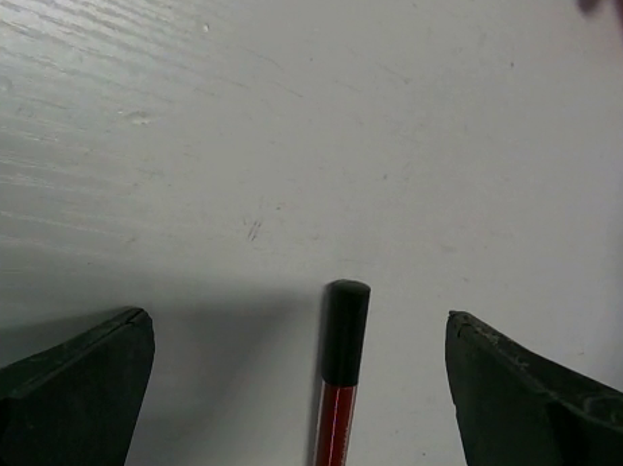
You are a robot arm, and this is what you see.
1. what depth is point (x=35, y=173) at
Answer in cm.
12.4cm
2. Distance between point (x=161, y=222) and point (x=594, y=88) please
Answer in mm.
239mm
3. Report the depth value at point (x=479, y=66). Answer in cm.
21.4cm
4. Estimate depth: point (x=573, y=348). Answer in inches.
13.9in
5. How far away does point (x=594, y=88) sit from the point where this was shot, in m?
0.276m
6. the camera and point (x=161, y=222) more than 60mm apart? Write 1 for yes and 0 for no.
1
